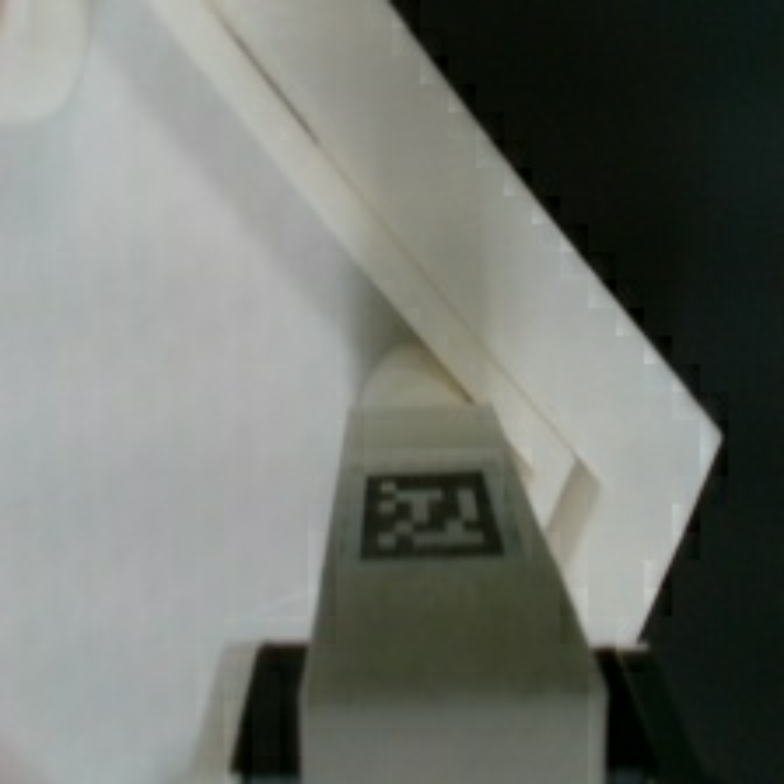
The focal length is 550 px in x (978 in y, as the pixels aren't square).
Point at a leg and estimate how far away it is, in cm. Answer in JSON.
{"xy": [435, 526], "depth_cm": 8.0}
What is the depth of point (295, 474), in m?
0.149
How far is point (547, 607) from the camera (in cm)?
6.8
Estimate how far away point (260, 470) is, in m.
0.148
